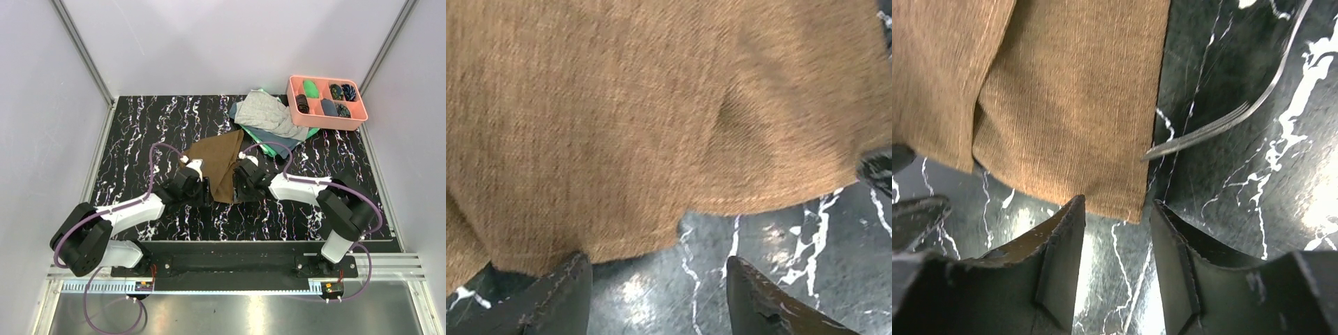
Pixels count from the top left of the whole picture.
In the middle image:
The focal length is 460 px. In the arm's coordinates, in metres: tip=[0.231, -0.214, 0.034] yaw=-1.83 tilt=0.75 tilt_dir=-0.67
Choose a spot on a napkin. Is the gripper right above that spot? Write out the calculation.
Napkin: at (584, 75)
Where the gripper would land: (646, 254)
Gap right in the picture ~ -0.023 m
Gap up in the picture ~ 0.059 m
Picture right, in the arm's axes = (cos(yaw), sin(yaw)) = (cos(-1.83), sin(-1.83)) = (-0.256, -0.967)
Picture up, in the arm's axes = (-sin(yaw), cos(yaw)) = (0.967, -0.256)
Move = gap right * picture right + gap up * picture up = -0.023 * (-0.256, -0.967) + 0.059 * (0.967, -0.256) = (0.063, 0.007) m
New position = tip + move = (0.231, -0.214) + (0.063, 0.007) = (0.294, -0.207) m
Distance to move = sqrt(0.063**2 + 0.007**2) = 0.063 m
Lined up (within 0.02 m)? 0.063 >= 0.02, so no
